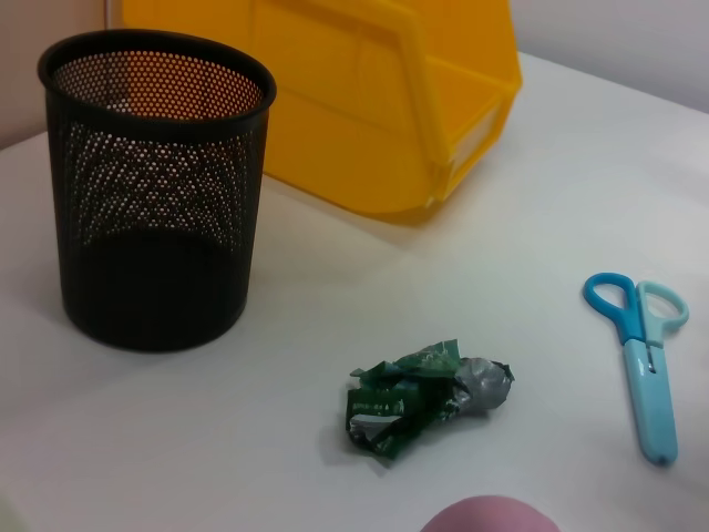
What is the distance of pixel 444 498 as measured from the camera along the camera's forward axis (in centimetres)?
24.7

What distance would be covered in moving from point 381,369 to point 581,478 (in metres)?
0.089

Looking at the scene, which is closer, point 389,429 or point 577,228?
point 389,429

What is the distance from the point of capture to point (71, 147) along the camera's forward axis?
229 mm

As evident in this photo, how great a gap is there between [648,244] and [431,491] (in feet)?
0.835

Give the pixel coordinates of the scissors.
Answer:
(645, 355)

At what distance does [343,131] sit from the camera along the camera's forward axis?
1.176 feet

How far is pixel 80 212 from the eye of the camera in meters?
0.245

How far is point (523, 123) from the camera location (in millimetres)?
547

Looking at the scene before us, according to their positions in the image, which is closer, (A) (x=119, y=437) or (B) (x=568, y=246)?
(A) (x=119, y=437)

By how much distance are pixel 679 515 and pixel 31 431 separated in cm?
24.1

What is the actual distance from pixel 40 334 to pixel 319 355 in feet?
0.373

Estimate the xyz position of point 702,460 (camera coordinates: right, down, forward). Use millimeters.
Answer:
(149, 81, 286)

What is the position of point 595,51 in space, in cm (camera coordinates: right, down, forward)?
(25.5, -22.4, 70.1)

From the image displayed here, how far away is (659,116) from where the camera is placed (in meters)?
0.613

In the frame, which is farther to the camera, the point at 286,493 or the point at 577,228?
the point at 577,228

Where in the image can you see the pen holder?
[156,200]

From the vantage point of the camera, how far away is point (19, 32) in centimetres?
36.3

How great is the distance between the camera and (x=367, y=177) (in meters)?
0.368
